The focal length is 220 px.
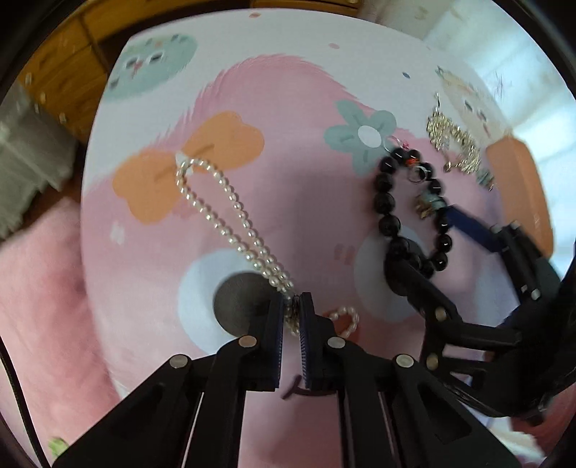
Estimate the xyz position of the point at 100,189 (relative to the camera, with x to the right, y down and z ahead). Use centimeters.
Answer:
(-14.4, -4.2, 12.2)

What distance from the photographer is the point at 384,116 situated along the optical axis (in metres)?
0.17

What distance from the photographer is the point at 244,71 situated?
15.0cm

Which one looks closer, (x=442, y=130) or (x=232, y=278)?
(x=232, y=278)

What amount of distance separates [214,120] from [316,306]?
0.15 m

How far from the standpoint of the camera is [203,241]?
5.19 inches

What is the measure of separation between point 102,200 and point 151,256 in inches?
2.57

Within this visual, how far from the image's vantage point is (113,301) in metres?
0.12

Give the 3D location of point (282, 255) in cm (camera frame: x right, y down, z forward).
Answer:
(-0.3, 0.7, 13.8)

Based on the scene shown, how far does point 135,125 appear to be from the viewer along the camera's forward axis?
131 millimetres

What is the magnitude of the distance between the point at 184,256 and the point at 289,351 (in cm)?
9.0

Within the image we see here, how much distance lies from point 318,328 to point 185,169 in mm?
128

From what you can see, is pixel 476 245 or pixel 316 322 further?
pixel 476 245

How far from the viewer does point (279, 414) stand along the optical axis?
4.93 inches

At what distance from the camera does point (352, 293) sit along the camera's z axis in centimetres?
14.2

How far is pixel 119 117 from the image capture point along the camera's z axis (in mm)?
129

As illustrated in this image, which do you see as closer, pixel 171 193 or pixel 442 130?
pixel 171 193
